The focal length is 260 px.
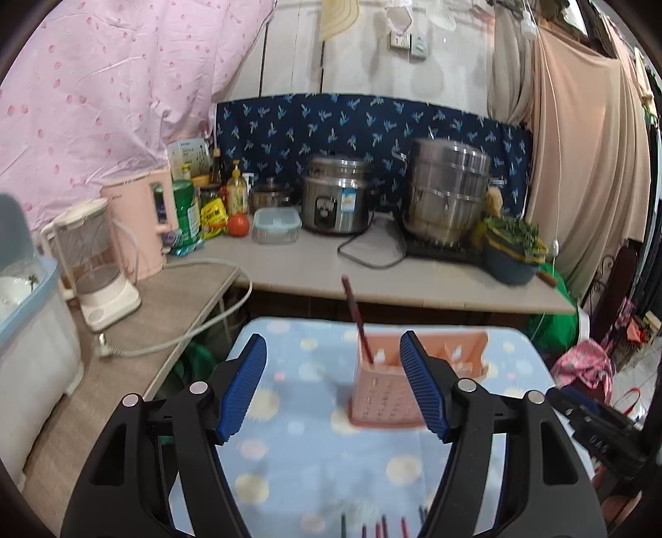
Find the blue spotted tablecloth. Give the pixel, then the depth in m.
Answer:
(310, 446), 0.293 m

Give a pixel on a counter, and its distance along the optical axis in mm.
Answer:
[413,277], 664 mm

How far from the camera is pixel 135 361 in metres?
0.296

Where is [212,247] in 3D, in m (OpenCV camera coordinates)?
(-0.376, -0.067, 0.734)

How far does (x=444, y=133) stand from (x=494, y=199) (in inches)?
14.00

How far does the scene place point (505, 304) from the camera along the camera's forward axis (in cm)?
57.3

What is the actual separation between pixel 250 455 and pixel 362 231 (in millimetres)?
777

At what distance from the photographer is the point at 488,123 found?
2.716ft

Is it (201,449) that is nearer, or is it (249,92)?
(201,449)

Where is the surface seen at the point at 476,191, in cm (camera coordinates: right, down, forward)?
(43.2, -23.1, 65.1)

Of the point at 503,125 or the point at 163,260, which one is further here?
the point at 503,125

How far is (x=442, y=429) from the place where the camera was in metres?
0.061

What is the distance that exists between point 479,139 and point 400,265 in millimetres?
727

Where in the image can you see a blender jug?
(96, 264)

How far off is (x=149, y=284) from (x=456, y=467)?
634 mm

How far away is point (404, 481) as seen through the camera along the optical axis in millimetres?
241

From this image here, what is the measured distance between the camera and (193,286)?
0.498 m

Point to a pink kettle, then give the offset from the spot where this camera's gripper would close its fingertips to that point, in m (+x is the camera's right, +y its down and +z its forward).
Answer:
[141,224], offset (-0.436, -0.136, 0.327)

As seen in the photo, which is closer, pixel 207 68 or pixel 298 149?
pixel 207 68

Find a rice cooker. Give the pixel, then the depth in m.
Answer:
(335, 199), 0.779 m

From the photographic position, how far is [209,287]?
504 mm

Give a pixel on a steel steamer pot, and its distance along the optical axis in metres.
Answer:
[447,194], 0.657 metres

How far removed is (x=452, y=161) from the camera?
2.020 feet
